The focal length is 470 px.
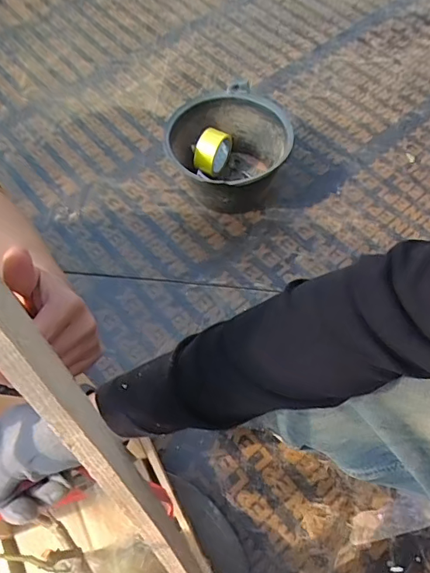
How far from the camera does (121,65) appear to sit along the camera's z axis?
1.376 meters

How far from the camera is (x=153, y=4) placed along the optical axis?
5.181 feet

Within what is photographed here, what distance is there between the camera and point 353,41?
1.392m

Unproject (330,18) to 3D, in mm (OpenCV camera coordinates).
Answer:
(369, -858, 1483)

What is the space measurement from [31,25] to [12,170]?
68.8cm

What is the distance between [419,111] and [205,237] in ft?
2.216

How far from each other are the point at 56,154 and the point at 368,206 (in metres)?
0.767

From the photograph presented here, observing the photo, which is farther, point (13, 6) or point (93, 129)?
point (13, 6)

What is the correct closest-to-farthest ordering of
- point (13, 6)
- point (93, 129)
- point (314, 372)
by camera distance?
point (314, 372)
point (93, 129)
point (13, 6)

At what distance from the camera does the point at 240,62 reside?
135.1 cm

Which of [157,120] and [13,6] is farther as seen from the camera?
[13,6]

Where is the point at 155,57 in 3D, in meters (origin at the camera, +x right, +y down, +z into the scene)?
(-0.176, -0.676, 1.383)

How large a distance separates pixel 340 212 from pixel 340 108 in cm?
35.8

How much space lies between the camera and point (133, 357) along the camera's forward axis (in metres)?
0.850

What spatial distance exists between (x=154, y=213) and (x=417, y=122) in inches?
27.64

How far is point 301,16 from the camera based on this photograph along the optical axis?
1.472 m

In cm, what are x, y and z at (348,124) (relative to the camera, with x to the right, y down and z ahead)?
(33.2, -40.3, 115.1)

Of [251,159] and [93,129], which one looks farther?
[93,129]

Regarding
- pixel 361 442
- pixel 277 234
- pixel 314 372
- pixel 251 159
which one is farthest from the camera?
pixel 251 159

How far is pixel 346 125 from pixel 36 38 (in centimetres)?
102.8

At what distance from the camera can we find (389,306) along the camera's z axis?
10.66 inches

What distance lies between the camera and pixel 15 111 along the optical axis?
1.286 m

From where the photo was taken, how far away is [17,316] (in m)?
0.221
